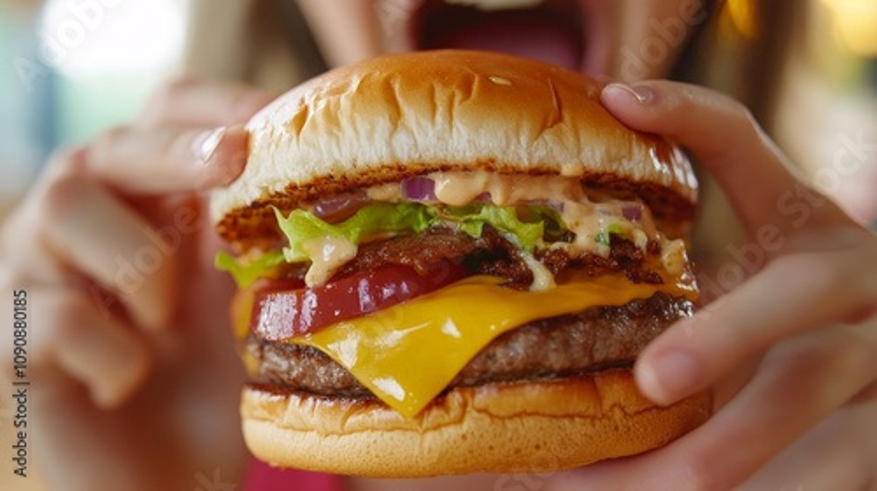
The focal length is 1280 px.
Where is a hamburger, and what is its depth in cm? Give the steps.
Pixel: (453, 269)
Opposite edges: (218, 265), (691, 276)
Apparent size = sqrt((691 - 218)^2 + (276 - 265)^2) = 473 px
Physical size ≈ 11.2 cm
Depth = focal length * physical size / apparent size = 1280 * 11.2 / 473 = 30.3 cm
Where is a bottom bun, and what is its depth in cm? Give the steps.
Pixel: (469, 430)
Opposite edges: (248, 437), (707, 416)
Apparent size = sqrt((707 - 248)^2 + (437 - 416)^2) = 459 px
Physical size ≈ 10.6 cm
Depth = focal length * physical size / apparent size = 1280 * 10.6 / 459 = 29.6 cm
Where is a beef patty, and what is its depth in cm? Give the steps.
Pixel: (499, 356)
Opposite edges: (249, 377), (691, 311)
Apparent size = sqrt((691 - 249)^2 + (377 - 311)^2) = 447 px
Physical size ≈ 10.7 cm
Depth = focal length * physical size / apparent size = 1280 * 10.7 / 447 = 30.6 cm
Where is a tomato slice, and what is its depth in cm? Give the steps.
Pixel: (342, 298)
Opposite edges: (249, 321), (465, 270)
Apparent size = sqrt((465 - 249)^2 + (321 - 270)^2) = 222 px
Physical size ≈ 5.3 cm
Depth = focal length * physical size / apparent size = 1280 * 5.3 / 222 = 30.6 cm
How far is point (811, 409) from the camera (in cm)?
31.7
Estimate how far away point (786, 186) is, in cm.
35.1
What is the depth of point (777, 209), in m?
0.35
